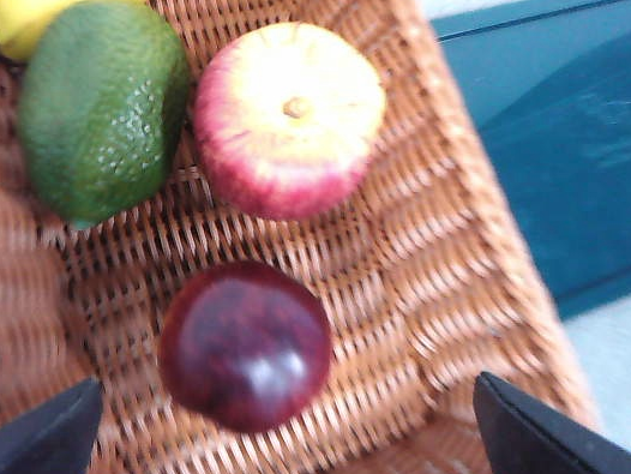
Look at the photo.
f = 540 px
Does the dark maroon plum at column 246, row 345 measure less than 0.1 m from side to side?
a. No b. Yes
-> b
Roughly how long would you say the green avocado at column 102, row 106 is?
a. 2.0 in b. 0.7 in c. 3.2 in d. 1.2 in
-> c
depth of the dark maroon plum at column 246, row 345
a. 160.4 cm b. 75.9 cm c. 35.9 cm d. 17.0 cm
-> d
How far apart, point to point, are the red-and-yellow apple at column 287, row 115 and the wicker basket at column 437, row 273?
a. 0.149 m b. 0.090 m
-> b
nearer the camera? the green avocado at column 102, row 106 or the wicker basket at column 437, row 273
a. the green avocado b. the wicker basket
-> a
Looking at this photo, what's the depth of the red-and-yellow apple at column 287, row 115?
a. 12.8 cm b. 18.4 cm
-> b
